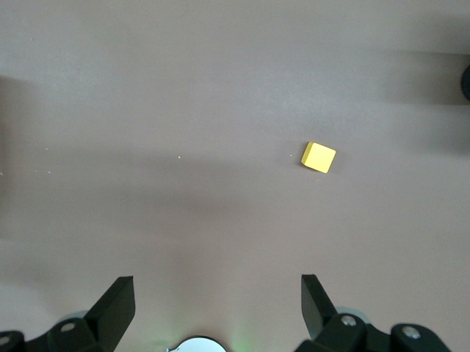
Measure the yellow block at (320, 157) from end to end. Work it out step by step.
Real span ≈ 5.7 cm
Edges: (305, 152), (331, 162)
Apparent span = sqrt((331 - 305)^2 + (162 - 152)^2) = 28 px
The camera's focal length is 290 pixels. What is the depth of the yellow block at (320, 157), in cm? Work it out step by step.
Depth = focal length * real span / apparent span = 290 * 5.7 / 28 = 59.0 cm
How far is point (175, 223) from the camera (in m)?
0.67
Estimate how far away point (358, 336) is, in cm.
9.6
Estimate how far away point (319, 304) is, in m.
0.12
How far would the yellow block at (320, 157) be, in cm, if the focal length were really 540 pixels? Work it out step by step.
Depth = focal length * real span / apparent span = 540 * 5.7 / 28 = 109.9 cm
